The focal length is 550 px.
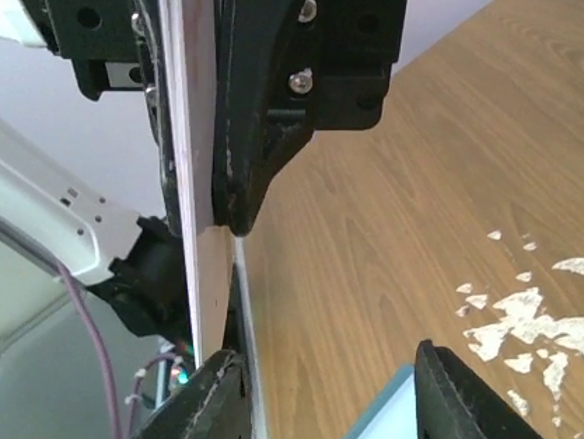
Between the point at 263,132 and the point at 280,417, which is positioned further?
the point at 280,417

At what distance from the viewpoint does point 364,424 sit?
393 mm

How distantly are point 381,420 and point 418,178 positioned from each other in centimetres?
24.7

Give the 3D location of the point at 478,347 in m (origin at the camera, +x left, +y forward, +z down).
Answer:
(-0.131, 0.381, 0.089)

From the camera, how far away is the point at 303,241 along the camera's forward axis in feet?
1.965

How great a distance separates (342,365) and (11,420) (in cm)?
53.0

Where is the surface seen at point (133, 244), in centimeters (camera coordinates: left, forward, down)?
(13.9, 49.6, 2.2)

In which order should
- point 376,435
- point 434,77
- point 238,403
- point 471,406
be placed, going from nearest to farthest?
point 471,406, point 238,403, point 376,435, point 434,77

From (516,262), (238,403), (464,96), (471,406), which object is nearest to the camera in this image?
(471,406)

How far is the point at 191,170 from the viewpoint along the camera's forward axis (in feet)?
0.275

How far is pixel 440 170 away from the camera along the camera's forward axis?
530mm

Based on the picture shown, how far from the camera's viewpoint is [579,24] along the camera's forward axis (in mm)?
537

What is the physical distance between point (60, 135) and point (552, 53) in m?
0.631

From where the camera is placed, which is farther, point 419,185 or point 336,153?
point 336,153

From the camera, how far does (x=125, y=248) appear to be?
48.5cm

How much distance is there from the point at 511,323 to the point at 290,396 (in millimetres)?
194

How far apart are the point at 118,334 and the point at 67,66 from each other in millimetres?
350

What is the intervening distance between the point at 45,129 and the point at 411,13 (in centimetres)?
52.4

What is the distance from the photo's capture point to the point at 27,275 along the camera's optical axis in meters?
0.911

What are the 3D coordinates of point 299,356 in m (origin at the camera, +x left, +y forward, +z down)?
(-0.007, 0.489, 0.120)

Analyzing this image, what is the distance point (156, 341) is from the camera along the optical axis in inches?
25.76

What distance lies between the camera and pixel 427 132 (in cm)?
58.3

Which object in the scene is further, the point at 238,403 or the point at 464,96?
the point at 464,96
